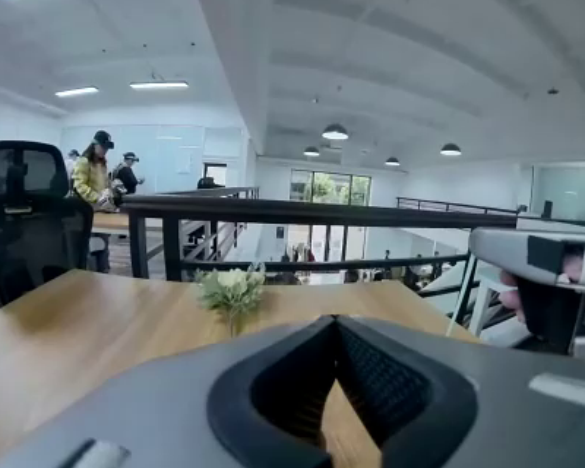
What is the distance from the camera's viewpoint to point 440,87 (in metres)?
3.509

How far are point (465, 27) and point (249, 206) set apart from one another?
424.8 cm

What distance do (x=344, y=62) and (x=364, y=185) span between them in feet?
12.988

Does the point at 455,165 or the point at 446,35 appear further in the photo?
the point at 455,165

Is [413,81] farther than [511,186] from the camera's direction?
No

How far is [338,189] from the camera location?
6.700 metres

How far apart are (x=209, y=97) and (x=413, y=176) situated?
6.527 metres

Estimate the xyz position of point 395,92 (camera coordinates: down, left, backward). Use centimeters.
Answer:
(-330.6, -229.8, -412.1)

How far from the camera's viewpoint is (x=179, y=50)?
3.422 meters

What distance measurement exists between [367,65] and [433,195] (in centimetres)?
455.2

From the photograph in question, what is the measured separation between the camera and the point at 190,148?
4.767 meters

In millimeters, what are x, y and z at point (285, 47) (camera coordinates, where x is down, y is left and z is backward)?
(-3376, 269, -3261)

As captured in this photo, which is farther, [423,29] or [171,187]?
[171,187]

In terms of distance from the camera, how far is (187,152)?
4764 millimetres

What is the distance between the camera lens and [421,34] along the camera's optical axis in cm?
230.9

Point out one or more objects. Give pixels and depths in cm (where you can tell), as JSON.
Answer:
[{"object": "black office chair", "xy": [22, 214]}, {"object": "dark railing", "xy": [300, 214], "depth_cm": 79.0}]

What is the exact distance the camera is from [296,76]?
413.8 centimetres

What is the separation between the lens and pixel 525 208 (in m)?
3.713
